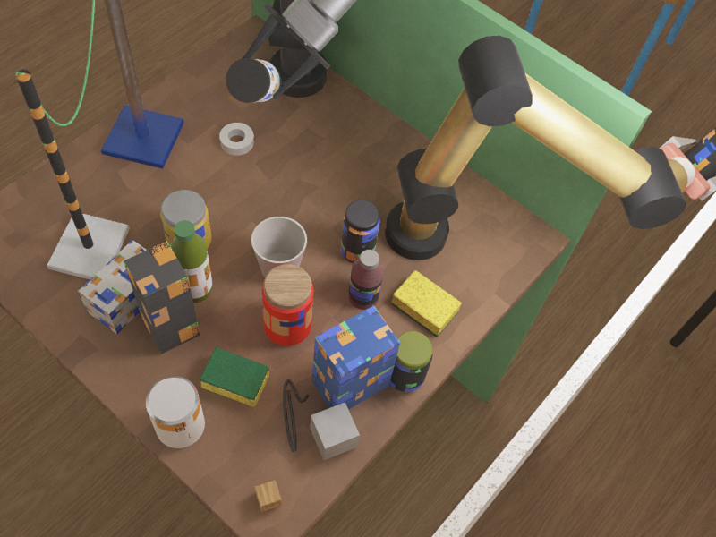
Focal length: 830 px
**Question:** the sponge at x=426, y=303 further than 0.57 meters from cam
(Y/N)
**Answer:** Y

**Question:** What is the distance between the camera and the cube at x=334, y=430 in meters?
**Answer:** 1.23

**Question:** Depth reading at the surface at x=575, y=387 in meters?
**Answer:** 0.93

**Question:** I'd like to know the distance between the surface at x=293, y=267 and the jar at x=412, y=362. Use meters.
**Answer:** 0.23

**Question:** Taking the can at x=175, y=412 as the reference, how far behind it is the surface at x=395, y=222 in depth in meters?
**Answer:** 0.28

